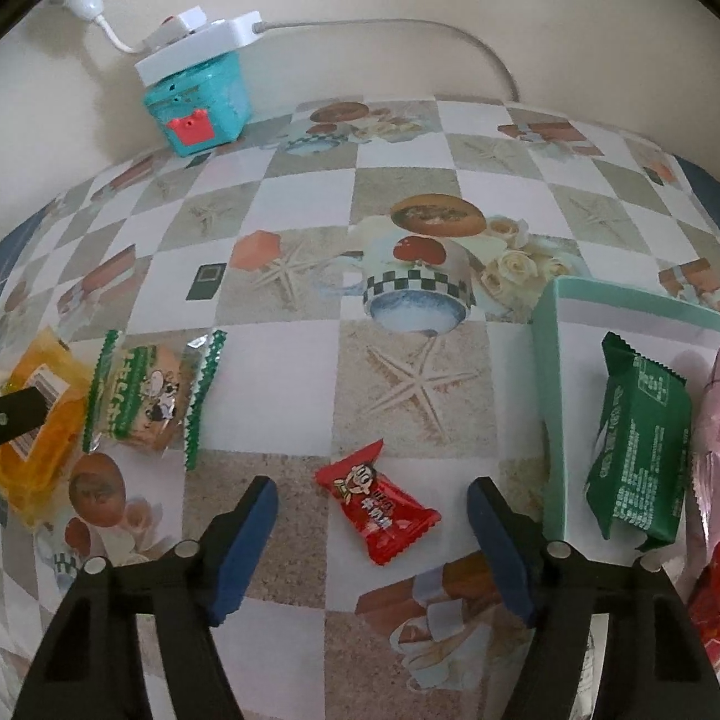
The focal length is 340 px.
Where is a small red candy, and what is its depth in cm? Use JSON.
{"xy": [380, 511], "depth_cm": 11.1}
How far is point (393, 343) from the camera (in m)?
0.147
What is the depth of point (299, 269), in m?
0.165
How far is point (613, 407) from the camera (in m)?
0.113
